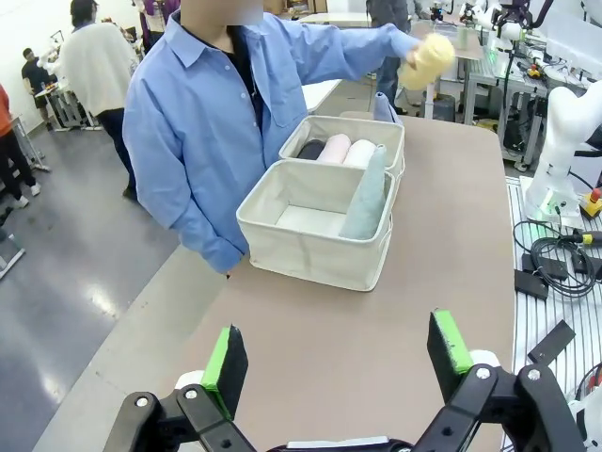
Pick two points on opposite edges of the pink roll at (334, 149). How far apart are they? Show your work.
True size: about 6.3 cm
Edges: (326, 144), (346, 156)
Size in pixels = sqrt((346 - 326)^2 + (156 - 144)^2) = 23 px
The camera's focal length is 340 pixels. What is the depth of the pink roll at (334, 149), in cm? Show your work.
Depth = focal length * true size / size in pixels = 340 * 6.3 / 23 = 93.1 cm
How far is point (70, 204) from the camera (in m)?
2.716
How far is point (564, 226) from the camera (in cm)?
86.3
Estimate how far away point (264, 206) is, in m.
0.766
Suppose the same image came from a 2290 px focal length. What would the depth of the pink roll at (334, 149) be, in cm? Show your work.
Depth = focal length * true size / size in pixels = 2290 * 6.3 / 23 = 627.3 cm
